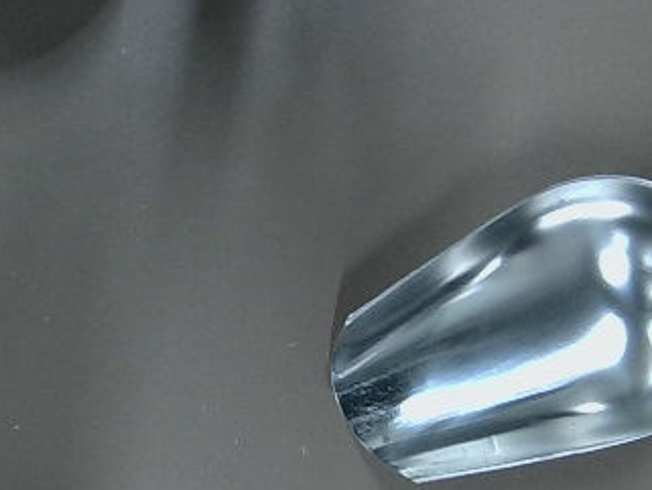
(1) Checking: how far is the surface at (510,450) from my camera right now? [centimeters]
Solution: Approx. 36.0cm
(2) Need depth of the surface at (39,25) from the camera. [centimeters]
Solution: Approx. 37.4cm
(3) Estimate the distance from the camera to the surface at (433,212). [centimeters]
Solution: Approx. 38.9cm
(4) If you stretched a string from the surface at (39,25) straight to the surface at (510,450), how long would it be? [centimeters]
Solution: Approx. 24.7cm
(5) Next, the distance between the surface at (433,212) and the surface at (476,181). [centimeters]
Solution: Approx. 2.1cm
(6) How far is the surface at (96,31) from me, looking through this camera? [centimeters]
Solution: Approx. 37.7cm
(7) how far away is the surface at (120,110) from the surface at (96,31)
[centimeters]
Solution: Approx. 3.3cm
